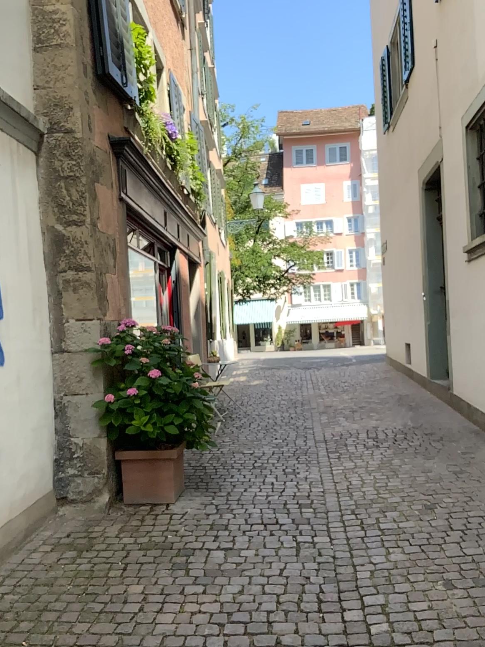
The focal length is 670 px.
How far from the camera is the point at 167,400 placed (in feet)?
15.9

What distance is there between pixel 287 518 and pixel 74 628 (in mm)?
1711

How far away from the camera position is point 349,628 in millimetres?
2867

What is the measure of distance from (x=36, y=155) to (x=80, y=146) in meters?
0.53

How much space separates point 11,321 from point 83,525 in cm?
139

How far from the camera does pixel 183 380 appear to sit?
493 cm

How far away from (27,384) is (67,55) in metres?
2.36

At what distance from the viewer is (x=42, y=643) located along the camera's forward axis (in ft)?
9.27

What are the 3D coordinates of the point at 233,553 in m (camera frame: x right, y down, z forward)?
(-0.05, 1.31, 3.79)

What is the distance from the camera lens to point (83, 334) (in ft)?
15.7

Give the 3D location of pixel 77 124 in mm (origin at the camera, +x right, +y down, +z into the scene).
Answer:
(-1204, -1452, 4955)

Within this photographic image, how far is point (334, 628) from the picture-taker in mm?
2879

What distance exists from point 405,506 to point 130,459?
1914 mm

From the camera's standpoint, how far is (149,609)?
3.13 meters

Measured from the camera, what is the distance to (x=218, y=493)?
16.0 ft

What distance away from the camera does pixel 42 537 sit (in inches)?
161

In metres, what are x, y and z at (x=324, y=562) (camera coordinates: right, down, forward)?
(0.45, 1.29, 3.59)

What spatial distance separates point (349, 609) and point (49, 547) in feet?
6.14
